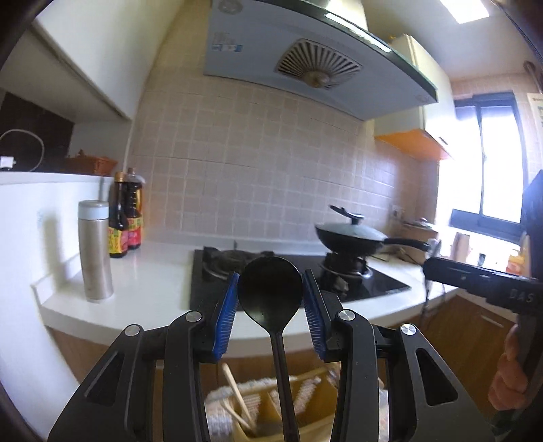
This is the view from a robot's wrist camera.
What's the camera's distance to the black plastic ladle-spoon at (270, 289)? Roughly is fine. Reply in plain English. Somewhere near 12 centimeters.
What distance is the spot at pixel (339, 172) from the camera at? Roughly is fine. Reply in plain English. Maybe 100 centimeters.
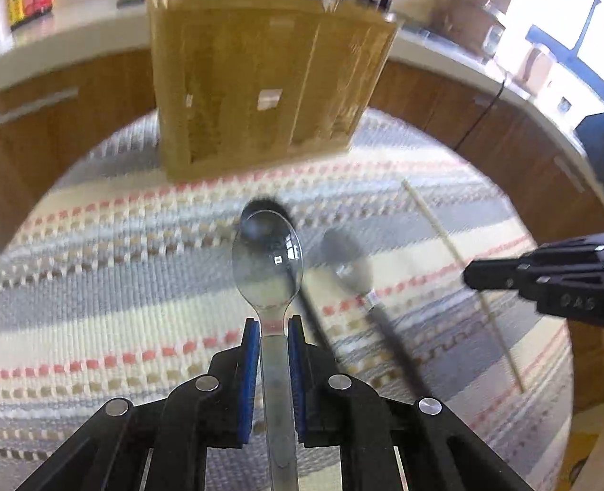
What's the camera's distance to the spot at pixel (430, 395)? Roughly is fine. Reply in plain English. Somewhere near 17 centimeters.
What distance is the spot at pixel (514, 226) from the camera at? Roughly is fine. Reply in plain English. Maybe 30 centimeters.
